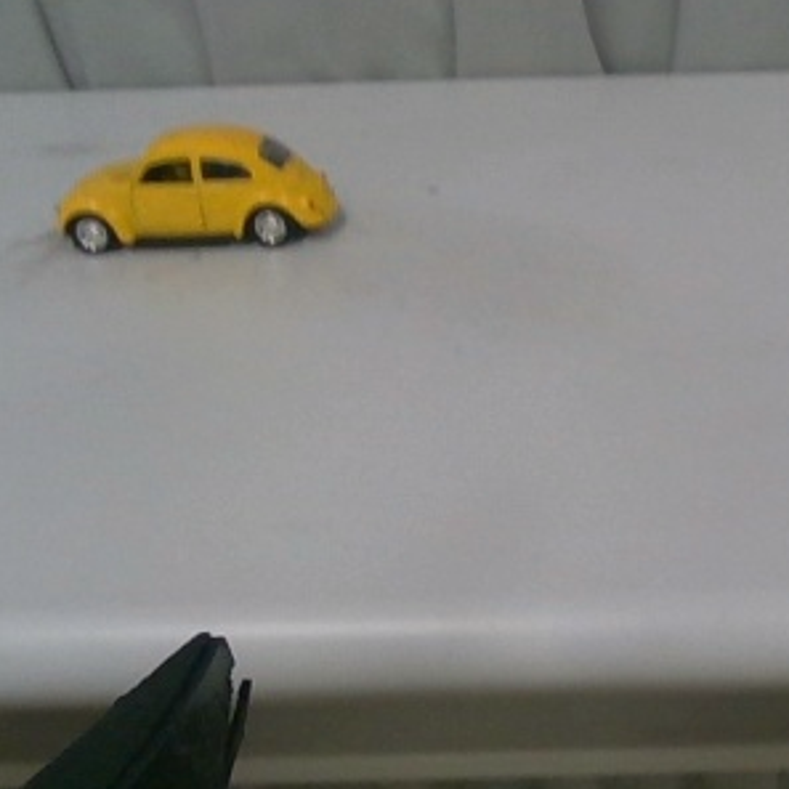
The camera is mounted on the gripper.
Give the true size of the toy along its longest axis. In m, please. Digits only.
0.111
Would you mind estimating how wide the toy is? In m, please. Digits only.
0.049
Give the depth of the toy relative to the camera. In m, please. Digits only.
0.460
